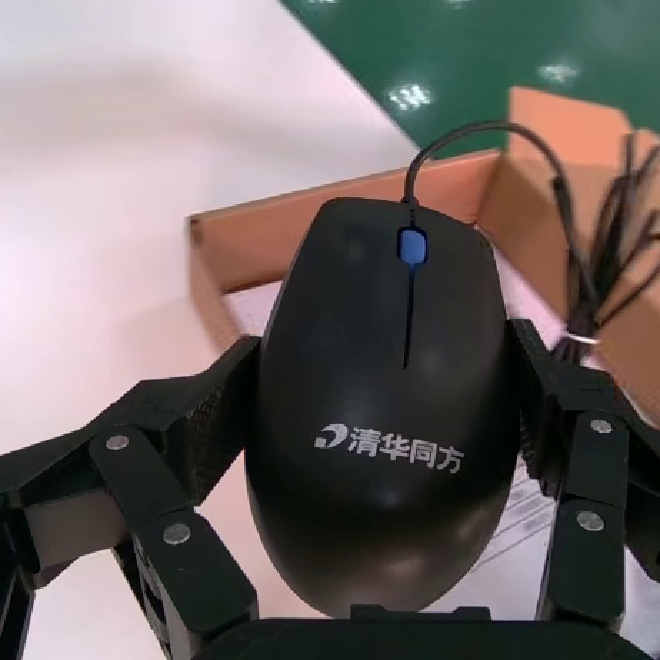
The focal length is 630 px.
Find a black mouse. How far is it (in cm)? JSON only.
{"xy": [383, 439], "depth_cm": 12.2}
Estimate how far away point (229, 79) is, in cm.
45.6
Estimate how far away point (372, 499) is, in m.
0.119
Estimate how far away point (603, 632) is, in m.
0.070
